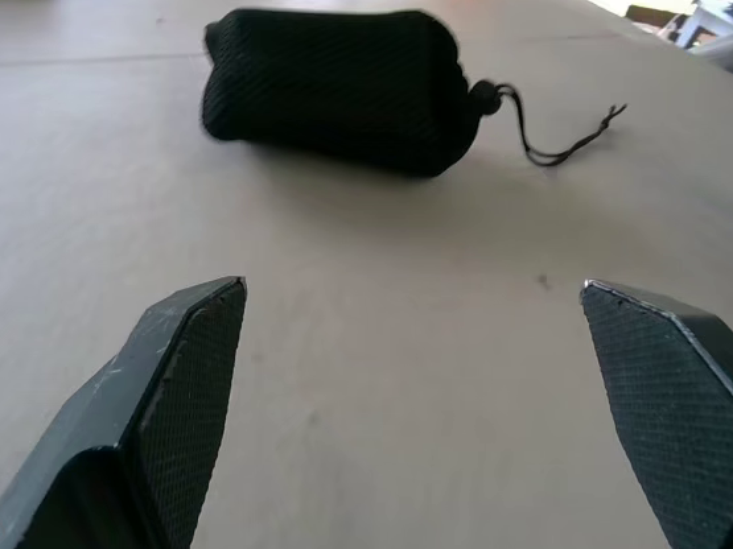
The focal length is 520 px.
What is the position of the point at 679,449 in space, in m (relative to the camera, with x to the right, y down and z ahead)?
(0.044, 0.024, 0.074)

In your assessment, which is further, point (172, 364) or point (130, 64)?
point (130, 64)

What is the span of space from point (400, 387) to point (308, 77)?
0.127m

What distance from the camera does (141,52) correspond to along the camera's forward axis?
25.9 cm

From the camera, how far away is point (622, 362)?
8.7cm

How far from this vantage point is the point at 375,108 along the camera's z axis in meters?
0.215

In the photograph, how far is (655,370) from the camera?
78 mm

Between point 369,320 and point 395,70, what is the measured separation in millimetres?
108

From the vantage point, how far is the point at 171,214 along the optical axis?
18.1cm

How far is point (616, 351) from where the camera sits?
0.295 ft

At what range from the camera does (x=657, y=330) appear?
0.078 m

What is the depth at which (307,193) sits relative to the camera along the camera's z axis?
0.212 meters

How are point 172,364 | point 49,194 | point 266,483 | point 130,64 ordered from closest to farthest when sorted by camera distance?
point 172,364 < point 266,483 < point 49,194 < point 130,64

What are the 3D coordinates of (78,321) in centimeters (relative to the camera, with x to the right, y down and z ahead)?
(-7.9, 1.3, 14.1)

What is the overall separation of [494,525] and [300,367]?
0.066 m

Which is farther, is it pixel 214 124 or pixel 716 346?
pixel 214 124

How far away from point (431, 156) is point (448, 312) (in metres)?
0.079

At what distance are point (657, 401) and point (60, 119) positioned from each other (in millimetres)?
220

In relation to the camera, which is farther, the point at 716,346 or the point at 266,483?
the point at 266,483

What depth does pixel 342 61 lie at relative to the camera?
0.210m

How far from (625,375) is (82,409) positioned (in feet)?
0.264

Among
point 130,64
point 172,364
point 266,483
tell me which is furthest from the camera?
point 130,64

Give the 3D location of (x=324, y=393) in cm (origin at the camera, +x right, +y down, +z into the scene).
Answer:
(-1.2, 3.4, 14.8)
